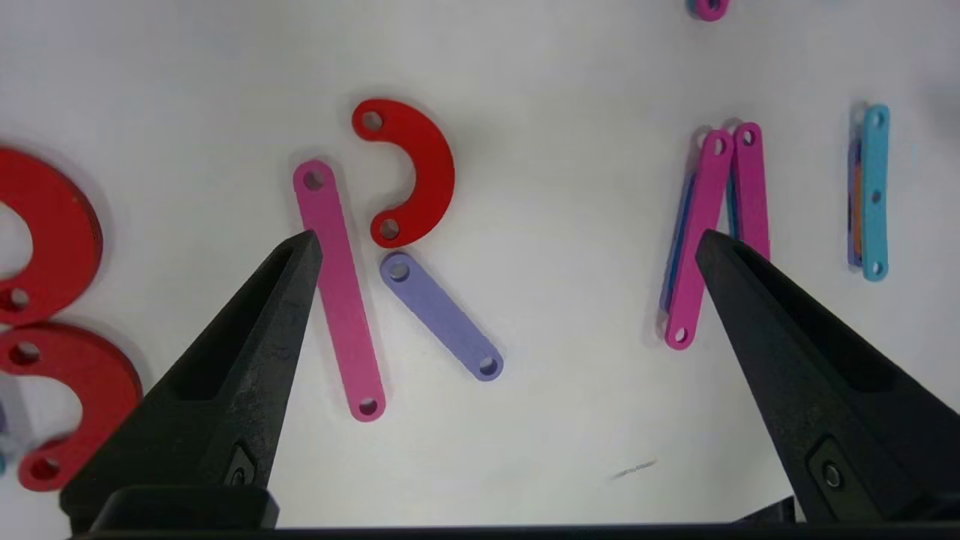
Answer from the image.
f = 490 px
From the viewpoint of this photo, the pink strip located at (338,288) is 9.0 inches away.
The real width of the purple strip located at (442,314) is roughly 0.7 inches.
The straight-line distance between the red curve located at (424,176) and the purple strip located at (442,314) is 2.7 inches.
The estimated depth of the purple strip located at (442,314) from the camera is 9.7 inches.
